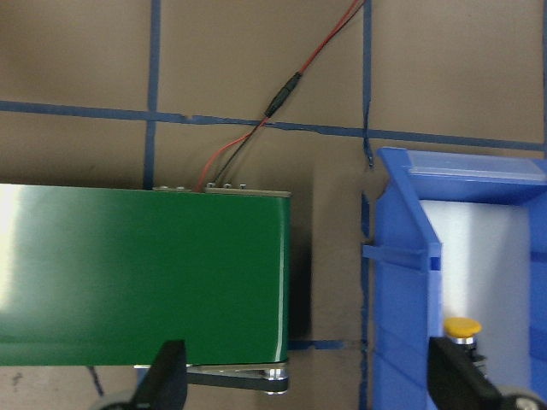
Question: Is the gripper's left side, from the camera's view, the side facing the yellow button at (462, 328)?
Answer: no

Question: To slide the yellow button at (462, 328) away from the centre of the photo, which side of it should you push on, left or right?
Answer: left

